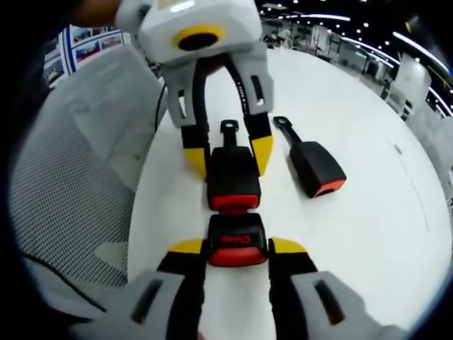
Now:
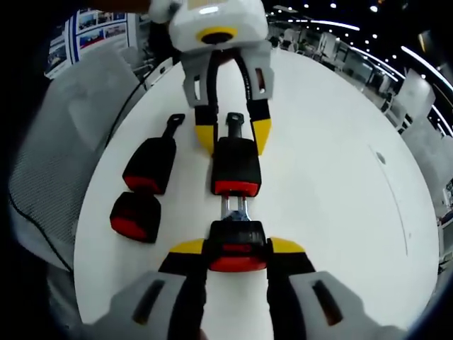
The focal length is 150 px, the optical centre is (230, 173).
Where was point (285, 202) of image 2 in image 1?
[349, 196]
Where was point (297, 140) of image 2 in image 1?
[340, 140]
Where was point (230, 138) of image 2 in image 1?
moved
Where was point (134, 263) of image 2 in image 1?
[232, 289]
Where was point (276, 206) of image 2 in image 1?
[345, 200]
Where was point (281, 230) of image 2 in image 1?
[352, 219]
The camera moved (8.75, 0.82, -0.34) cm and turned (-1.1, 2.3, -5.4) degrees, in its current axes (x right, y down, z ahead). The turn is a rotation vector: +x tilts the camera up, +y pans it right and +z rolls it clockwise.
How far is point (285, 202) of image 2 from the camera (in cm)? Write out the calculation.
Same point in image 1: (349, 196)
Lens distortion: too large to triangulate
Estimated depth ≈ 16.5 cm
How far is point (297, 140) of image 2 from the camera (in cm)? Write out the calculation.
Same point in image 1: (340, 140)
Lens distortion: too large to triangulate
Estimated depth ≈ 22.9 cm
